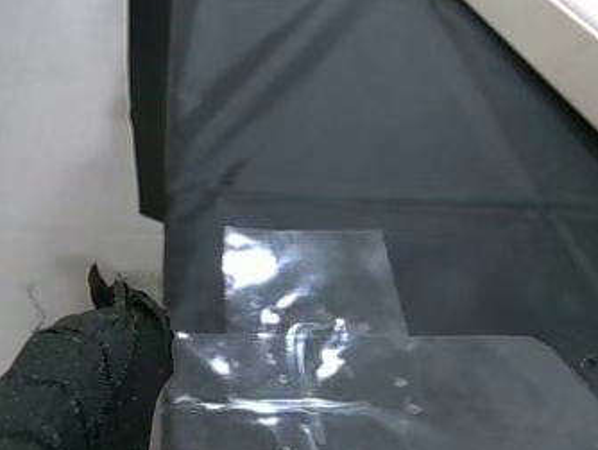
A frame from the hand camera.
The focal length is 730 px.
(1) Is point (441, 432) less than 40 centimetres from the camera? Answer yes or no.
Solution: Yes.
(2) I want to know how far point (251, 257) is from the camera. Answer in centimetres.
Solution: Approx. 25.1 centimetres.
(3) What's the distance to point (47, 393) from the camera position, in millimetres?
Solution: Approx. 73 millimetres.
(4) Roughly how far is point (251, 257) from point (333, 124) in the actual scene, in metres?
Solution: Approx. 0.096 metres.
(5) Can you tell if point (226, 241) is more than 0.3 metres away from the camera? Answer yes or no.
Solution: No.
